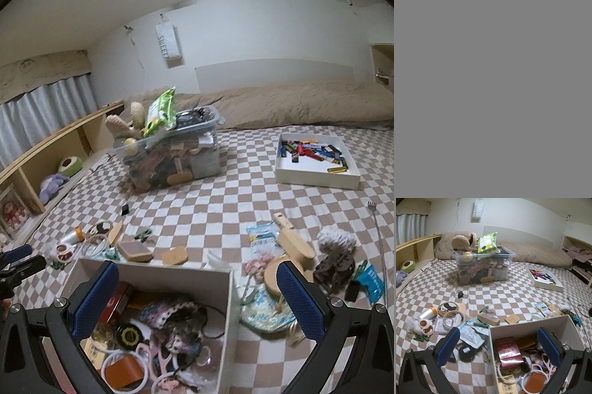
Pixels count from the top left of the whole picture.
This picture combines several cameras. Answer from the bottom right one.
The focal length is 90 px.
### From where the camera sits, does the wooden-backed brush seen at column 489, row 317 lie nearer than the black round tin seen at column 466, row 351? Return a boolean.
false

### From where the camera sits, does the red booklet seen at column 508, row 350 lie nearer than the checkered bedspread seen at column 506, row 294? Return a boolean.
true

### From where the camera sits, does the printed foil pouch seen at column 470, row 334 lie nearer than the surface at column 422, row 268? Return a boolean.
true

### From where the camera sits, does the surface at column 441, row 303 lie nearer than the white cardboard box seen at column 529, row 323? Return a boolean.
false

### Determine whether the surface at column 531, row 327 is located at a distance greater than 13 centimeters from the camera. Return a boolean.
true

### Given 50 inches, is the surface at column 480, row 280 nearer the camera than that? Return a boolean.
true

